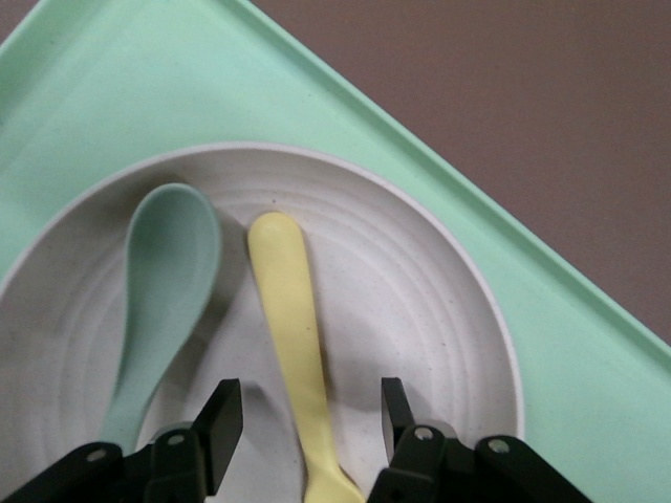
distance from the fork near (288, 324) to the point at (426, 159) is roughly 8.7 centimeters
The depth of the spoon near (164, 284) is 15.0 centimeters.
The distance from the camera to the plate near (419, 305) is 16.8 centimeters.
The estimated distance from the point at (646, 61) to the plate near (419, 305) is 14.8 centimeters.
